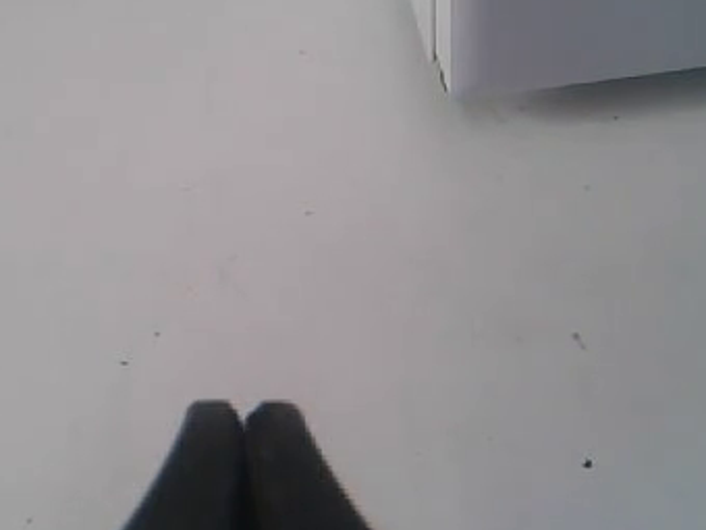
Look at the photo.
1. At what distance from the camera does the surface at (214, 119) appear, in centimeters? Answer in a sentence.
The camera is separated from the surface at (214, 119) by 46.3 centimeters.
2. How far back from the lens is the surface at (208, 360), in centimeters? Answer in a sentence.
Along the camera's viewing axis, the surface at (208, 360) is 35.2 centimeters out.
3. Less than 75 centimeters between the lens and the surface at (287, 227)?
Yes.
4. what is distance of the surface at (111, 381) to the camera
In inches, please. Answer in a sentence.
Relative to the camera, the surface at (111, 381) sits at a depth of 13.6 inches.
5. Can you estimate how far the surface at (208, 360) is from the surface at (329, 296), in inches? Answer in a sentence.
In the real scene, the surface at (329, 296) and the surface at (208, 360) are separated by 2.0 inches, point to point.
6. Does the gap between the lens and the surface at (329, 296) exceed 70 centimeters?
No.
